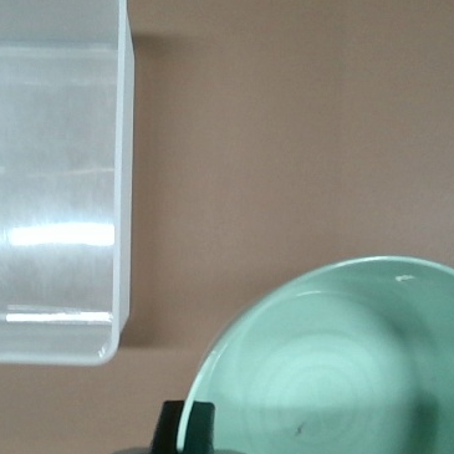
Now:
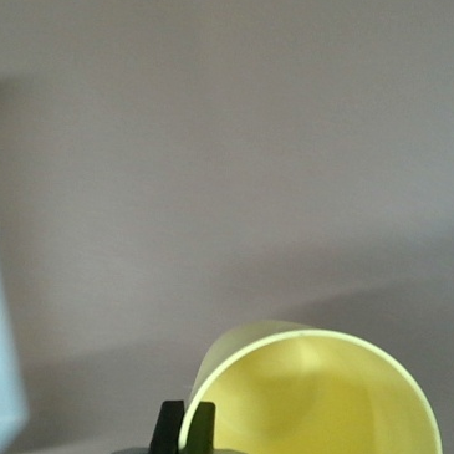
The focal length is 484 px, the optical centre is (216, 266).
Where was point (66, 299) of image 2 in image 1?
[183, 229]
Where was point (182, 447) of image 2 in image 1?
on the gripper
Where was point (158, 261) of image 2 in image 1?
[266, 217]
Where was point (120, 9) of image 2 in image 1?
[282, 0]
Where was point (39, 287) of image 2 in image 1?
[163, 215]
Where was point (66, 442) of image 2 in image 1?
[156, 346]
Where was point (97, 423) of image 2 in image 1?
[185, 337]
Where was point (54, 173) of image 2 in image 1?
[197, 124]
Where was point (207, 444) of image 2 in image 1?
on the gripper
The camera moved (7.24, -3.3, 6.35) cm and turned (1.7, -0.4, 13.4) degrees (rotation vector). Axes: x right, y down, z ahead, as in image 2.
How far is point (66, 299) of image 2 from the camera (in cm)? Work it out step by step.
In image 1: (183, 229)
Lens distortion: small
Without the rotation = (183, 229) rotated by (-1.7, 0.4, -13.4) degrees = (180, 252)
Disparity in x = 180 - 66 = 114 px
Pixels from centre = 180 - 216 = -36 px
Depth = (focal length * move right - pixels from centre * move ahead) / disparity = (484 * 7.24 - (-36) * 6.35) / 114 = (3504.16 - (-228.6)) / 114 = 3732.76 / 114 = 32.7 cm
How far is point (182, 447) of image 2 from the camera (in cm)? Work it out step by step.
In image 1: it moves with the camera, so can't triangulate
Depth ~ 13.2 cm
